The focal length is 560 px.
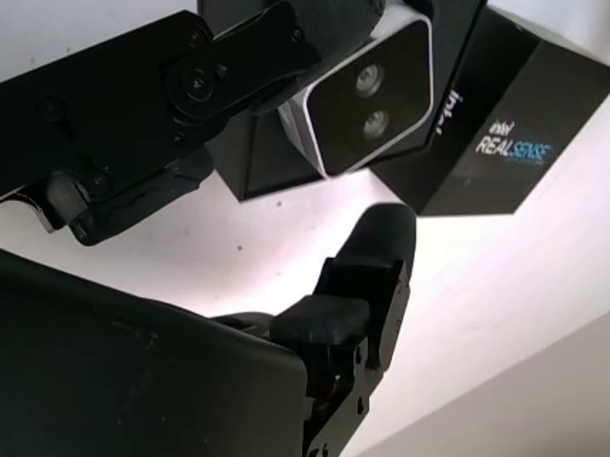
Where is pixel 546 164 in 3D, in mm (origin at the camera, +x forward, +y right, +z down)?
(315, 131, -35)

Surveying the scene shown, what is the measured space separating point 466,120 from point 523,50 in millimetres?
37

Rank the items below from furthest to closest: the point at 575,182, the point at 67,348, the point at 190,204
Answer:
the point at 575,182 → the point at 190,204 → the point at 67,348

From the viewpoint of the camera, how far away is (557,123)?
11.33 inches

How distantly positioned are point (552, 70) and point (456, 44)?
73mm

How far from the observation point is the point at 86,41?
0.162 m

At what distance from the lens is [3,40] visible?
0.487 ft

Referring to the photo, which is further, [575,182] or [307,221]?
[575,182]

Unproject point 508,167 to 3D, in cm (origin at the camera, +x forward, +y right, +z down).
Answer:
(29.2, 10.3, -3.1)

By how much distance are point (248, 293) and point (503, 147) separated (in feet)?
0.473

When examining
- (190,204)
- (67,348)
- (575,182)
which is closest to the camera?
(67,348)

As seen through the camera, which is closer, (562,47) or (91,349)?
(91,349)

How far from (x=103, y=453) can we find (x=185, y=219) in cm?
16.6

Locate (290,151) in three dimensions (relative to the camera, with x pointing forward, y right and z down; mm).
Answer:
(186, -5, -26)

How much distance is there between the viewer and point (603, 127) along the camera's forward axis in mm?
423

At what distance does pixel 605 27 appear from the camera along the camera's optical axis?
333mm

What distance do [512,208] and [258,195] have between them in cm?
19.4

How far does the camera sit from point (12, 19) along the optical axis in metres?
0.146

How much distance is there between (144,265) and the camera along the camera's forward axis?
0.751 ft

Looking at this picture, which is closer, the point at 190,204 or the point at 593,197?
the point at 190,204

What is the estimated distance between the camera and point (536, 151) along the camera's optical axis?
0.974 feet

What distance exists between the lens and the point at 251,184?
185 millimetres

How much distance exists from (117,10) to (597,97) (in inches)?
9.58
